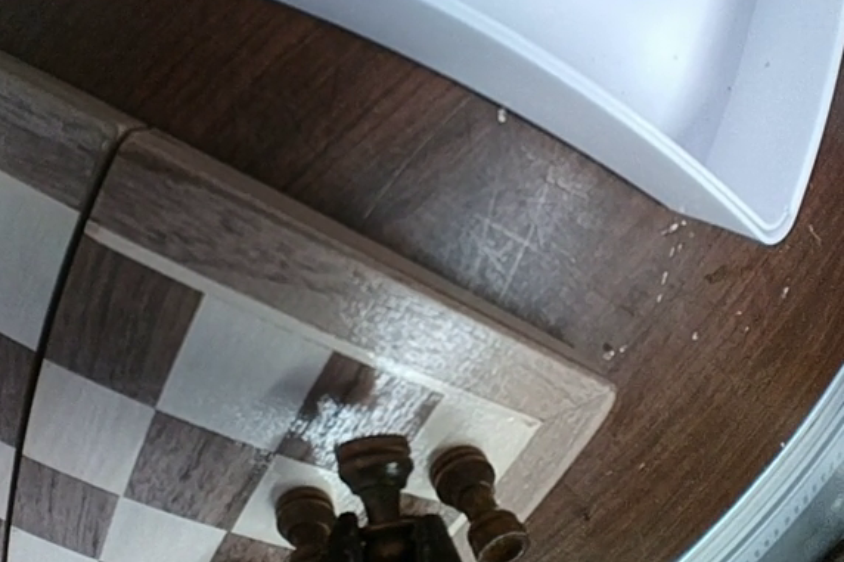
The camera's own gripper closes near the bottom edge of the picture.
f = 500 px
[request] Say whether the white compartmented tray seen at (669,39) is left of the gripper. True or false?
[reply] False
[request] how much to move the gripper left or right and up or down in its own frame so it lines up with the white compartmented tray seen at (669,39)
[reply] 8.4 centimetres right, 10.2 centimetres up
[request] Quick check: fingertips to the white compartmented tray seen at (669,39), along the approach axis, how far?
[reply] 7.9 centimetres
